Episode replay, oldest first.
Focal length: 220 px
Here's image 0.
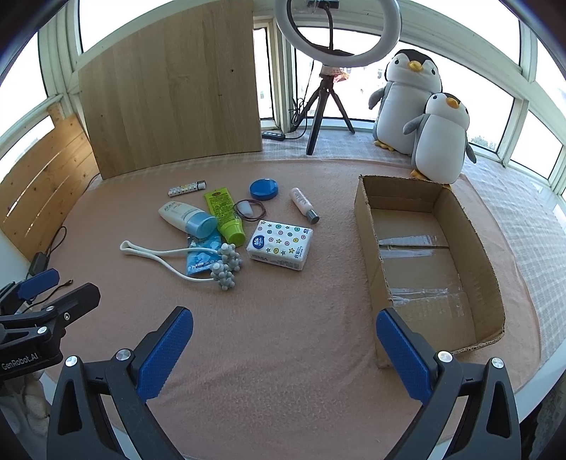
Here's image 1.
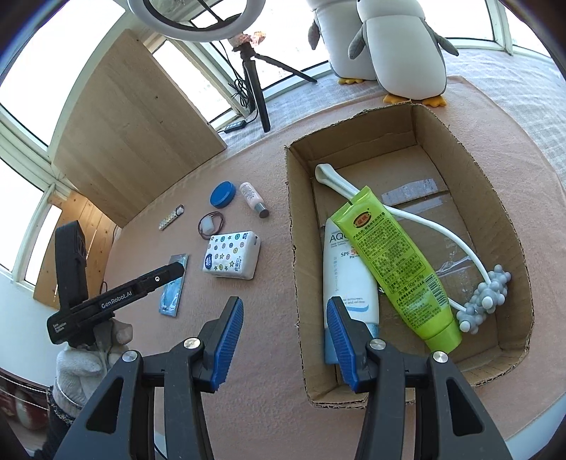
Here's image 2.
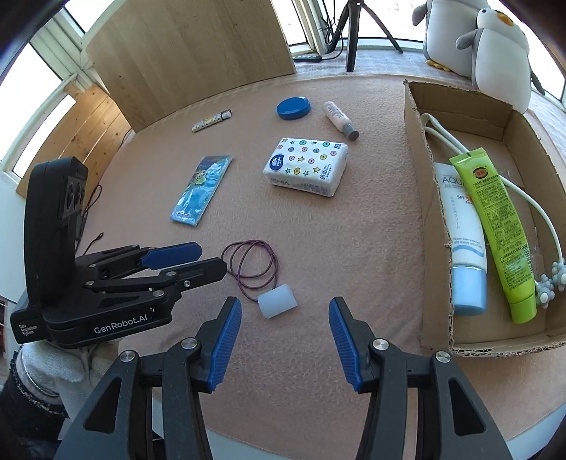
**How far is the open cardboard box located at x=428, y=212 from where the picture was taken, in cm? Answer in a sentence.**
It's roughly 14.2 cm from the lens.

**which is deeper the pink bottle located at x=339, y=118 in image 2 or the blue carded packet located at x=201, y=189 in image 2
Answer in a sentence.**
The blue carded packet is more distant.

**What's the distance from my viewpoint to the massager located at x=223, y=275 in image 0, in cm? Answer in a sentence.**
I'd say 25.4 cm.

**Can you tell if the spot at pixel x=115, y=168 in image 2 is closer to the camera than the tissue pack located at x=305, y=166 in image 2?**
no

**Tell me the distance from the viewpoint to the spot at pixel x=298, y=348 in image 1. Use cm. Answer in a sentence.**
It's roughly 20.1 cm from the lens.

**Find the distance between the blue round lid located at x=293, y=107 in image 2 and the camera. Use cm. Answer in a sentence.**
I'd say 26.9 cm.

